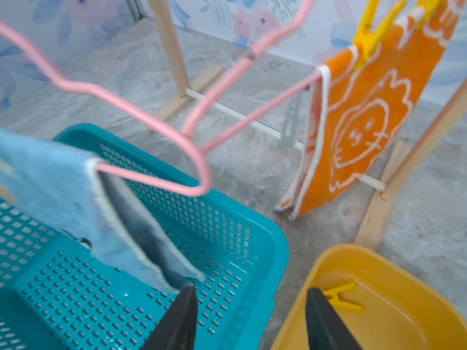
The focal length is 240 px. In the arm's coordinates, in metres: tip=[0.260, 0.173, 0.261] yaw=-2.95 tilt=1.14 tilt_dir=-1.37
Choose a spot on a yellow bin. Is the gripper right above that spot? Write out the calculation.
Yellow bin: at (411, 330)
Going straight down, the gripper lands at: (260, 337)
Gap right in the image ~ 0.178 m
Gap up in the image ~ 0.014 m
Image right, in the arm's axes = (cos(yaw), sin(yaw)) = (cos(-2.95), sin(-2.95)) = (-0.982, -0.190)
Image up, in the arm's axes = (-sin(yaw), cos(yaw)) = (0.190, -0.982)
Move = gap right * image right + gap up * image up = 0.178 * (-0.982, -0.190) + 0.014 * (0.190, -0.982) = (-0.172, -0.048) m
New position = tip + move = (0.260, 0.173) + (-0.172, -0.048) = (0.088, 0.125) m
Distance to move = sqrt((-0.172)**2 + (-0.048)**2) = 0.179 m
Lined up (within 0.02 m)? 0.179 >= 0.02, so no
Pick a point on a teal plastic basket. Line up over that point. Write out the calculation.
Teal plastic basket: at (30, 310)
Going straight down, the gripper lands at: (260, 337)
Gap right in the image ~ -0.302 m
Gap up in the image ~ 0.033 m
Image right, in the arm's axes = (cos(yaw), sin(yaw)) = (cos(-2.95), sin(-2.95)) = (-0.982, -0.190)
Image up, in the arm's axes = (-sin(yaw), cos(yaw)) = (0.190, -0.982)
Move = gap right * image right + gap up * image up = -0.302 * (-0.982, -0.190) + 0.033 * (0.190, -0.982) = (0.303, 0.025) m
New position = tip + move = (0.260, 0.173) + (0.303, 0.025) = (0.563, 0.198) m
Distance to move = sqrt(0.303**2 + 0.025**2) = 0.304 m
Lined up already (within 0.02 m)? 0.304 >= 0.02, so no
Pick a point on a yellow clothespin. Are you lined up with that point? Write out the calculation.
Yellow clothespin: at (355, 307)
Going straight down, the gripper lands at: (260, 337)
Gap right in the image ~ 0.115 m
Gap up in the image ~ 0.035 m
Image right, in the arm's axes = (cos(yaw), sin(yaw)) = (cos(-2.95), sin(-2.95)) = (-0.982, -0.190)
Image up, in the arm's axes = (-sin(yaw), cos(yaw)) = (0.190, -0.982)
Move = gap right * image right + gap up * image up = 0.115 * (-0.982, -0.190) + 0.035 * (0.190, -0.982) = (-0.106, -0.056) m
New position = tip + move = (0.260, 0.173) + (-0.106, -0.056) = (0.154, 0.117) m
Distance to move = sqrt((-0.106)**2 + (-0.056)**2) = 0.120 m
Lined up (within 0.02 m)? 0.120 >= 0.02, so no
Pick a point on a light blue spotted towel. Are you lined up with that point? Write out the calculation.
Light blue spotted towel: at (45, 175)
Going straight down, the gripper lands at: (260, 337)
Gap right in the image ~ -0.149 m
Gap up in the image ~ 0.077 m
Image right, in the arm's axes = (cos(yaw), sin(yaw)) = (cos(-2.95), sin(-2.95)) = (-0.982, -0.190)
Image up, in the arm's axes = (-sin(yaw), cos(yaw)) = (0.190, -0.982)
Move = gap right * image right + gap up * image up = -0.149 * (-0.982, -0.190) + 0.077 * (0.190, -0.982) = (0.161, -0.047) m
New position = tip + move = (0.260, 0.173) + (0.161, -0.047) = (0.421, 0.126) m
Distance to move = sqrt(0.161**2 + (-0.047)**2) = 0.168 m
Lined up (within 0.02 m)? 0.168 >= 0.02, so no
